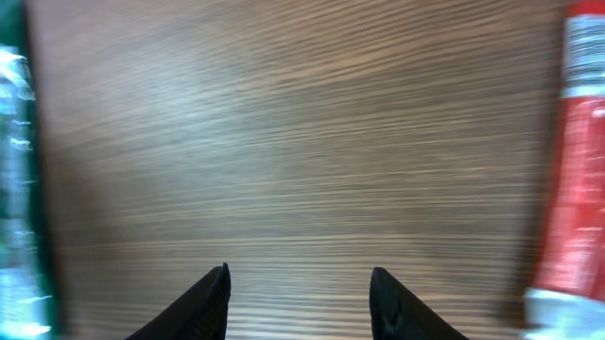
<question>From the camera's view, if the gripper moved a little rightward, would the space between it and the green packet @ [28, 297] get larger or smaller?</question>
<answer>Larger</answer>
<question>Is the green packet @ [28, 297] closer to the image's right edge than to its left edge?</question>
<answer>No</answer>
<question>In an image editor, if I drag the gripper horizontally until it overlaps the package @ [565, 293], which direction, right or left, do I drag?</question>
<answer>Right</answer>
